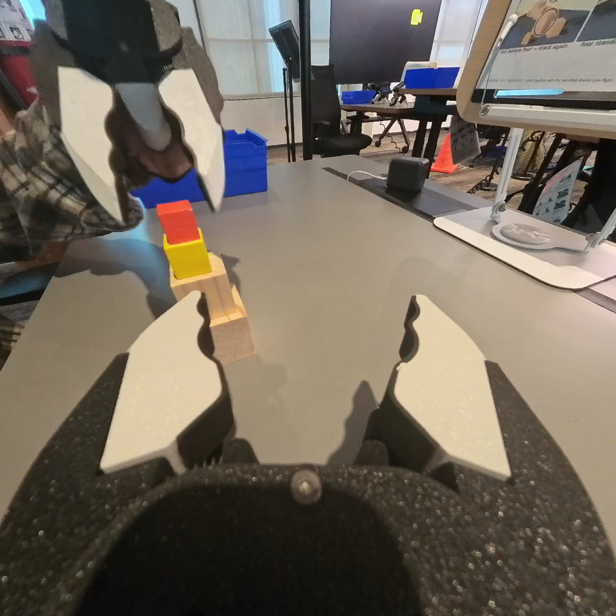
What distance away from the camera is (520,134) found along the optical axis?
361 millimetres

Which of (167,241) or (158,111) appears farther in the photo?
(158,111)

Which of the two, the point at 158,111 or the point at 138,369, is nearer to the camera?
the point at 138,369

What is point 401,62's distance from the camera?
3.786 metres

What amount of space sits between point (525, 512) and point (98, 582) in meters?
0.073

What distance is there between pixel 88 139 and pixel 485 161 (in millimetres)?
4953

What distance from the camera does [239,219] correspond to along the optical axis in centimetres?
48.8

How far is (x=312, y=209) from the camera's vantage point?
0.516m

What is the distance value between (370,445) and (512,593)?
1.11 inches

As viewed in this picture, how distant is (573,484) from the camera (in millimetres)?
54

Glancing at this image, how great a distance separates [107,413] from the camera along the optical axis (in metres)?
0.065

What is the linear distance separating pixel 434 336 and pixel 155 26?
0.814ft

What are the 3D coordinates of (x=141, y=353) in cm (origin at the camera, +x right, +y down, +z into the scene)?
(-5.4, 1.5, 8.4)

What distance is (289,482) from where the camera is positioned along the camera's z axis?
0.050m

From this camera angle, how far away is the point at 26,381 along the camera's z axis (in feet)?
0.745

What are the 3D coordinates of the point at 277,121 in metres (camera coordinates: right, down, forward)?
(-0.554, -3.381, 4.676)

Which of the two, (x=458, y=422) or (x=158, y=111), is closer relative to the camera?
(x=458, y=422)

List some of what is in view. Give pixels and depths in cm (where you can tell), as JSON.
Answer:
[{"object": "white mat", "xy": [513, 257], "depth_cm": 35.1}, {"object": "large plain wooden cube", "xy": [231, 336], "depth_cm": 21.8}, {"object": "blue bin", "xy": [245, 163], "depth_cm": 54.8}, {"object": "smaller wooden cube", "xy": [206, 286]}, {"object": "stand", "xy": [539, 118], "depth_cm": 29.4}, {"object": "yellow cube", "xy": [188, 256], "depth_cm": 17.6}]
